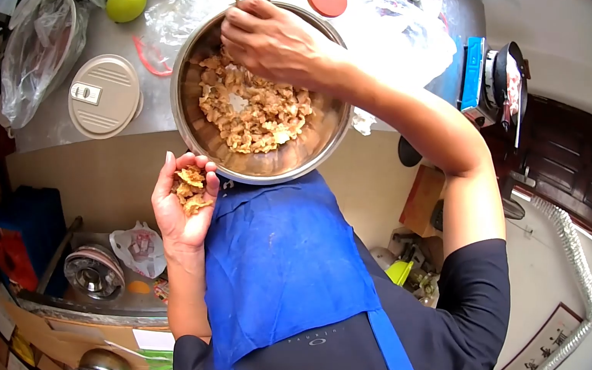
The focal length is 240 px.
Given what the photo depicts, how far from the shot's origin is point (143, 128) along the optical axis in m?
0.422

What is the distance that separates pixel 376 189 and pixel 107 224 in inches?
77.18

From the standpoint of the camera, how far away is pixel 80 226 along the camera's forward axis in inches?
37.77

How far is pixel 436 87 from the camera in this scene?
698 millimetres

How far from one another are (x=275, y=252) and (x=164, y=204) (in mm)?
161

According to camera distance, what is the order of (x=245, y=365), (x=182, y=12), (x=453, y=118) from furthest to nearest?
(x=182, y=12) → (x=453, y=118) → (x=245, y=365)

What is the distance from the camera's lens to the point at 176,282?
1.064 feet

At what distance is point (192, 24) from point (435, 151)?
0.453m

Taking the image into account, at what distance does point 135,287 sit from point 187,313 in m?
1.128

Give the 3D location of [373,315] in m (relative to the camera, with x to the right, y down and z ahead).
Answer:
(0.084, 0.140, 0.216)

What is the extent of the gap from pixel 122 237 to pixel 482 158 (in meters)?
1.319

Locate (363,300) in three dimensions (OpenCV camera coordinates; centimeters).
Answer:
(7.5, 12.7, 23.2)

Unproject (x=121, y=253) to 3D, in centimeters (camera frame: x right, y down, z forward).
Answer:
(-80.9, 32.3, 84.9)

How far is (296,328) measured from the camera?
217 millimetres

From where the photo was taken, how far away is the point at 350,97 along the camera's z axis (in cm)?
25.7

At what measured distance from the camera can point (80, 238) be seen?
958 millimetres

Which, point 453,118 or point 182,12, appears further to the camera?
point 182,12

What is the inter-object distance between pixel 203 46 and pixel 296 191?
329 mm

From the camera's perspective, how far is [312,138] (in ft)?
1.787

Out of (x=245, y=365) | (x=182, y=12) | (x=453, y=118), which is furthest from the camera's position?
(x=182, y=12)

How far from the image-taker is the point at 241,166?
19.49 inches
